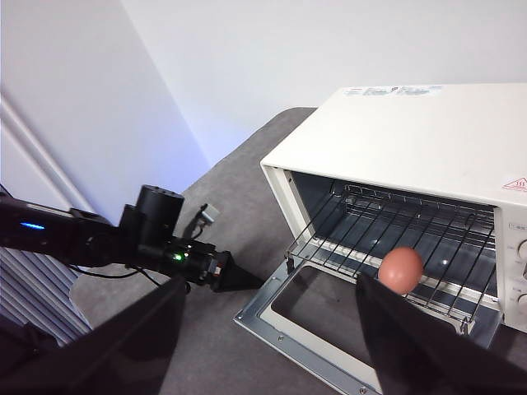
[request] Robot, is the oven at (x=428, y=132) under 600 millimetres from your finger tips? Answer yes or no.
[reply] yes
